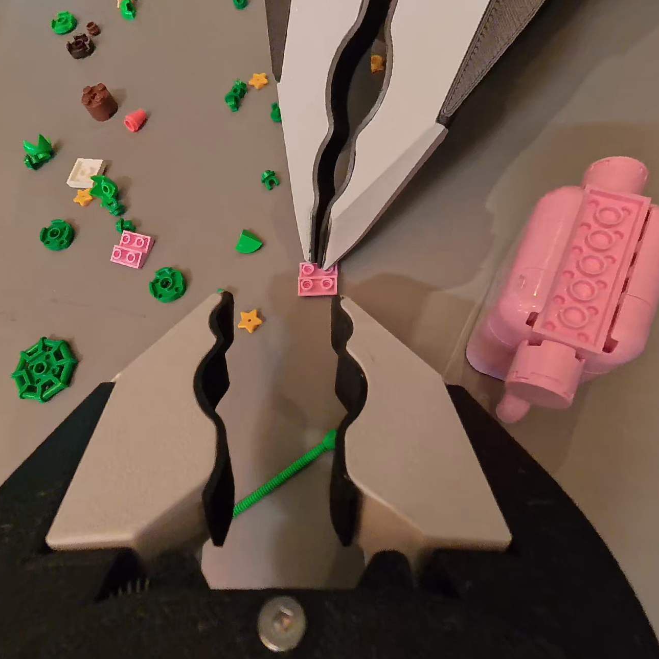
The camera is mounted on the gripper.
> Let me know the depth of the brown round brick at (99, 101). I need it in millimeters.
Looks like 213mm.
> Let me know the depth of point (592, 257). I need it in millimeters.
Looks like 120mm.
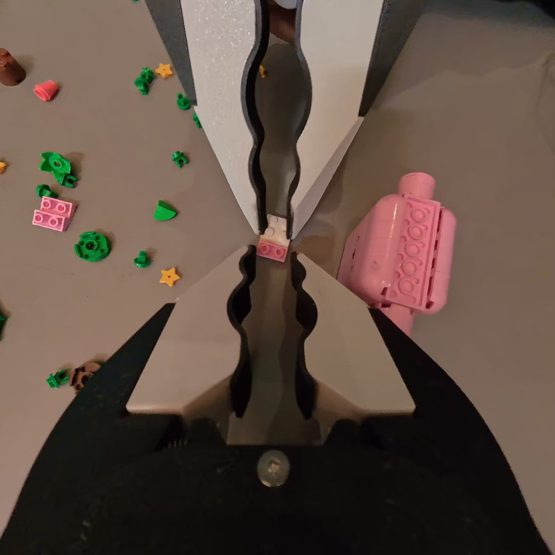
> Let me know the depth of the table at (485, 127). I need it in millimeters.
Looks like 188mm.
> Let me know the depth of point (151, 297). I need it in millimeters.
Looks like 146mm.
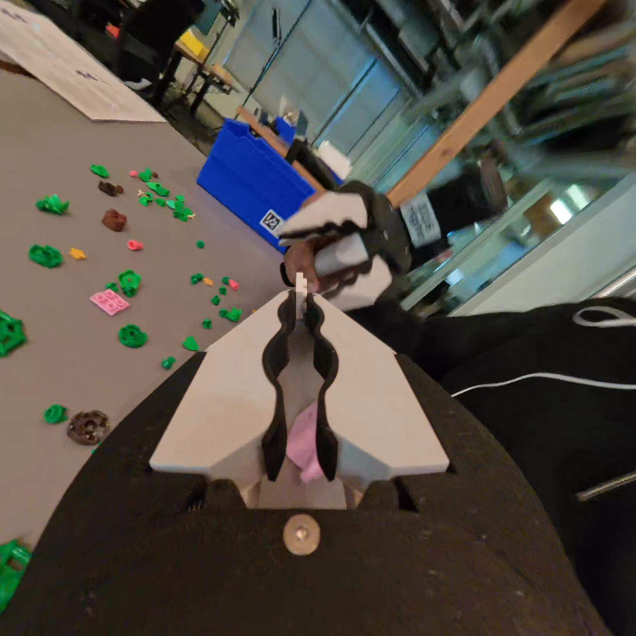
> Let me know the depth of the small tan square plate at (300, 286). I need it in millimeters.
Looks like 143mm.
> Let me know the depth of the paper sheet at (58, 71). I need it in millimeters.
Looks like 399mm.
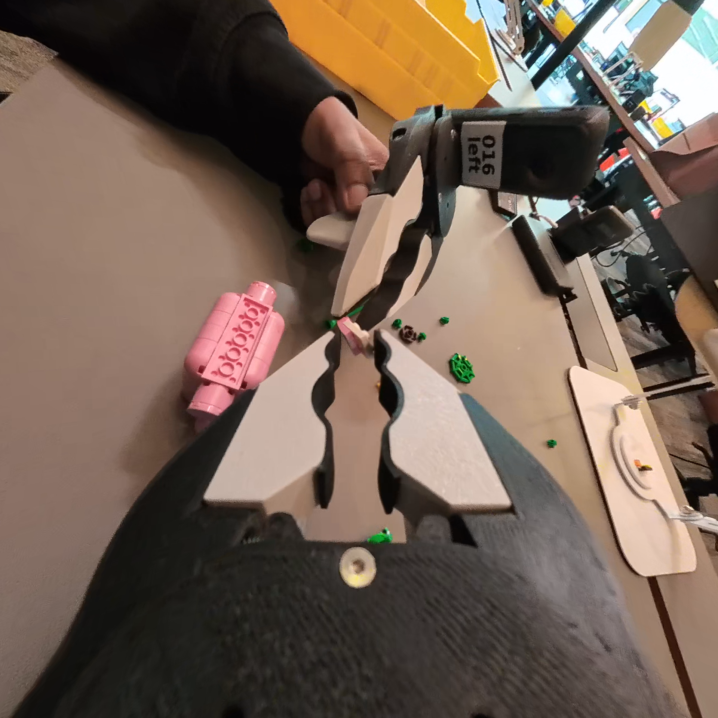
> Let me know the depth of the white plate at (363, 338). I need it in millimeters.
Looks like 139mm.
> Let me know the depth of the pink block assembly at (233, 349). I need it in millimeters.
Looks like 140mm.
